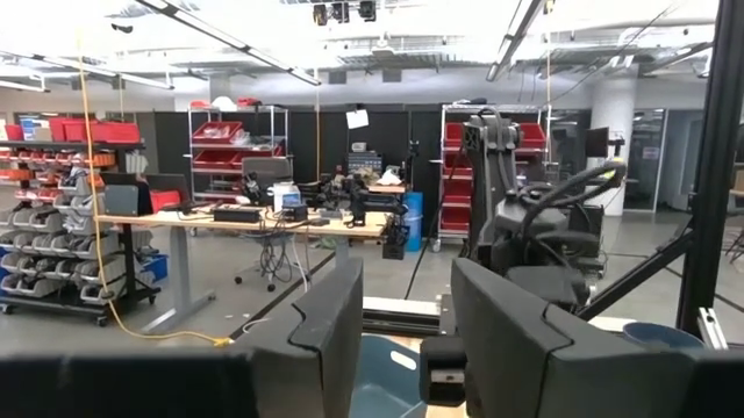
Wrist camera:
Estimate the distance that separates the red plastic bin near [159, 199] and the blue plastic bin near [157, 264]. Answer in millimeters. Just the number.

980

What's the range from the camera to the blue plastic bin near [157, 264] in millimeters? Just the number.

3176

